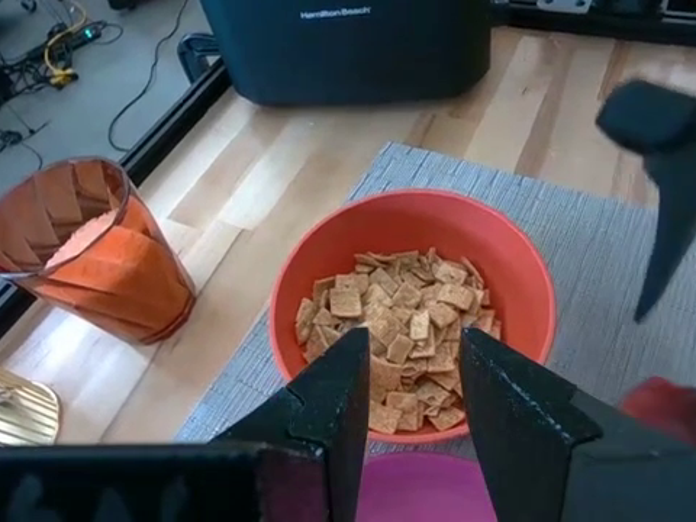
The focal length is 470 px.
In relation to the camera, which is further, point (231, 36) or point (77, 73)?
point (77, 73)

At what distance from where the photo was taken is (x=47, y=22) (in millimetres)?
2695

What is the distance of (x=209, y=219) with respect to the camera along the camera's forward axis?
410 millimetres

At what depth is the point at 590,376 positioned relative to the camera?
0.275 m

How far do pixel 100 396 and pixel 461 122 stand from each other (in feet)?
1.189

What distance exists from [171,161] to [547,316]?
37.7 centimetres

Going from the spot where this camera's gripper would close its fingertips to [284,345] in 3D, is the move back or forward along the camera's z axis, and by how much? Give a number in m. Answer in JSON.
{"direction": "forward", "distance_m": 0.146}

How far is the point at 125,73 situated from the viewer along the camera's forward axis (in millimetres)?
2251

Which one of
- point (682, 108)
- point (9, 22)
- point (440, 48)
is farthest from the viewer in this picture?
point (9, 22)

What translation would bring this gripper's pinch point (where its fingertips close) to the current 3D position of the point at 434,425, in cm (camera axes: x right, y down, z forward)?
(3.3, 7.2, 15.0)

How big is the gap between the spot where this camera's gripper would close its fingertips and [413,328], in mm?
160

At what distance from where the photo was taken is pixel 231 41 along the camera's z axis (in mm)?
413

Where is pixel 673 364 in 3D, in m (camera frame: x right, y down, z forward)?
(0.196, 0.062, 0.269)

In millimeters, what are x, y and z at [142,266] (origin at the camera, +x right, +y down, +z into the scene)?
(-126, 3, 295)

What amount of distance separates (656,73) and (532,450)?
0.477 metres

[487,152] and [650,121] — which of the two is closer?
[650,121]

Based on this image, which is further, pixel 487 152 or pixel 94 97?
pixel 94 97

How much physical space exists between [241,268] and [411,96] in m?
0.220

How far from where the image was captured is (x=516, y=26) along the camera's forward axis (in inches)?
19.20

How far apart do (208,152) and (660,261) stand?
1.275 ft

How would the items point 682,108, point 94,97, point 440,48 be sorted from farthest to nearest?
point 94,97
point 440,48
point 682,108

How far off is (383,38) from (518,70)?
0.493ft

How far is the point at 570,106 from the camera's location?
0.408 metres

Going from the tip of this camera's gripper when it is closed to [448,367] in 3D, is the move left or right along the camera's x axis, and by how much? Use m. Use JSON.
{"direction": "right", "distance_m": 0.040}

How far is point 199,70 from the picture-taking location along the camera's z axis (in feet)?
1.734

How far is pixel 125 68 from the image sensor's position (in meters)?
2.269

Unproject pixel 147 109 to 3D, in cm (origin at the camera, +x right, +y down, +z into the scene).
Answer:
(-85.1, -64.5, 204.1)
